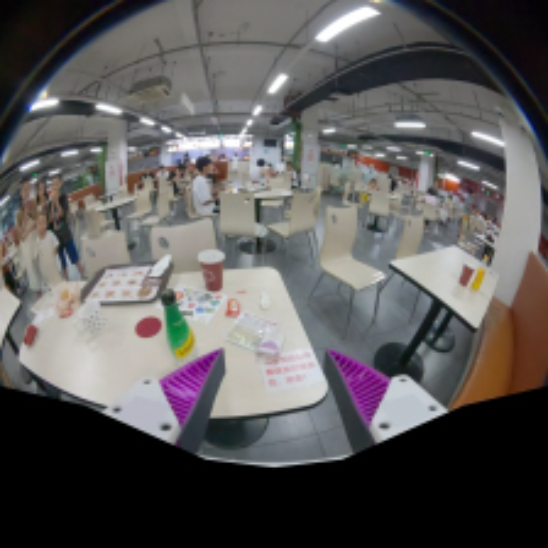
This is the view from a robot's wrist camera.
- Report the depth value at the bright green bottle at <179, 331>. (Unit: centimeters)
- approx. 43.7 centimetres
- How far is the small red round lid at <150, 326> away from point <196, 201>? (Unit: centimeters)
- approx. 229.8 centimetres
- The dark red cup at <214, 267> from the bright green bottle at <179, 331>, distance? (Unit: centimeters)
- approx. 27.8 centimetres
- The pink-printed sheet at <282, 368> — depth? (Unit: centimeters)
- approx. 47.3 centimetres
